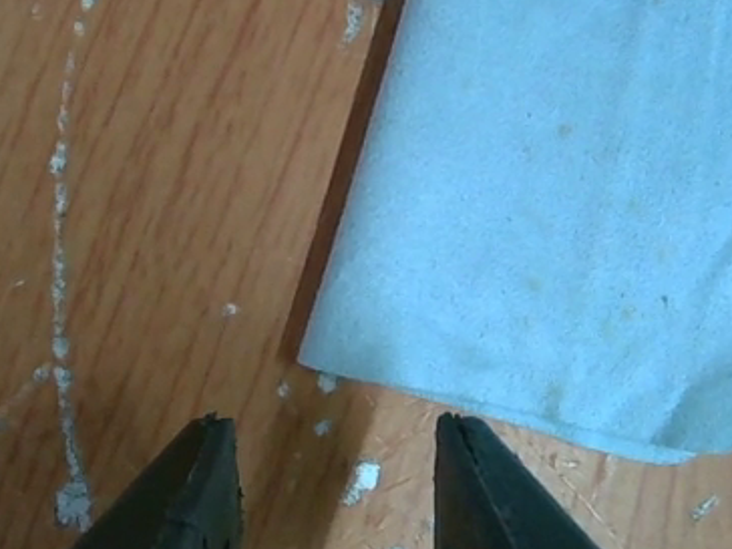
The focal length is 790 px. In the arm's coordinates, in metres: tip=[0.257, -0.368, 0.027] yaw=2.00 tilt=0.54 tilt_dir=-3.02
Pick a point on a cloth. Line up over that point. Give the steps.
Cloth: at (634, 77)
Spot straight below the gripper: (315, 433)
Gap right in the picture: about 0.049 m
Gap up in the picture: about 0.052 m
Picture right, in the arm's axes = (cos(yaw), sin(yaw)) = (cos(2.00), sin(2.00)) = (-0.416, 0.909)
Picture up, in the arm's axes = (-sin(yaw), cos(yaw)) = (-0.909, -0.416)
Move = gap right * picture right + gap up * picture up = 0.049 * (-0.416, 0.909) + 0.052 * (-0.909, -0.416) = (-0.068, 0.023) m
New position = tip + move = (0.257, -0.368) + (-0.068, 0.023) = (0.189, -0.345) m
Distance to move = sqrt((-0.068)^2 + 0.023^2) = 0.072 m
Already lined up (within 0.02 m)? 0.072 >= 0.02, so no
